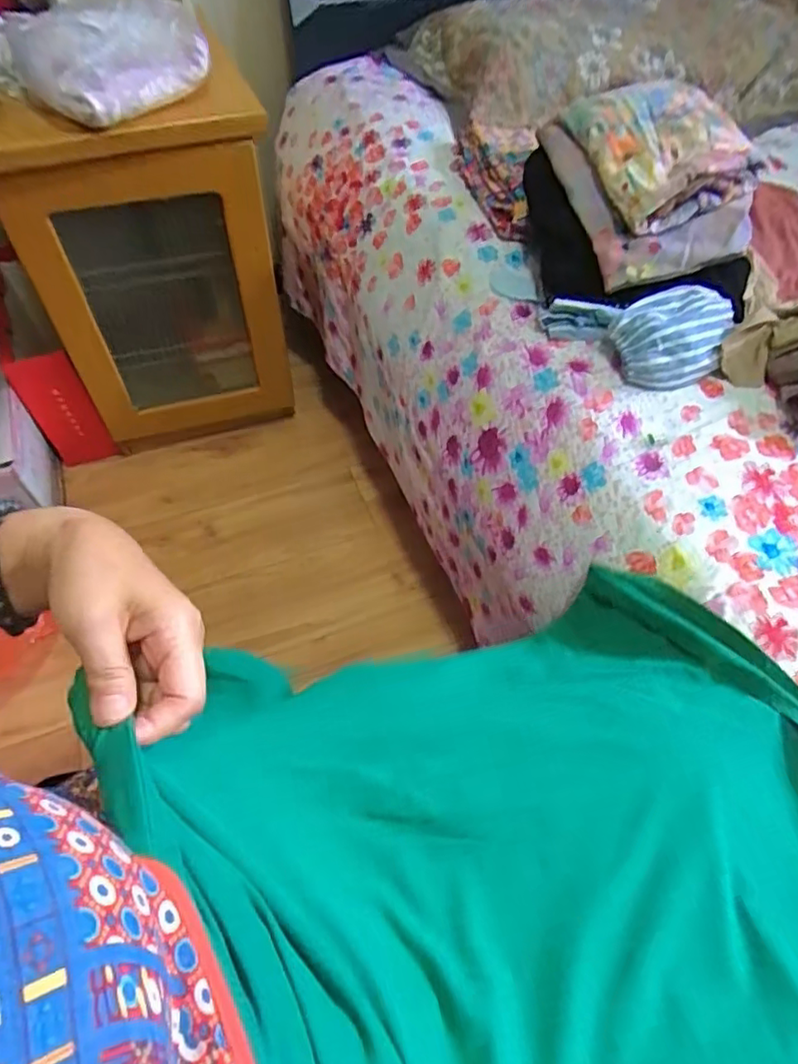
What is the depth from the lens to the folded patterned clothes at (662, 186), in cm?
63.9
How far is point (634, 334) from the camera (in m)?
0.587
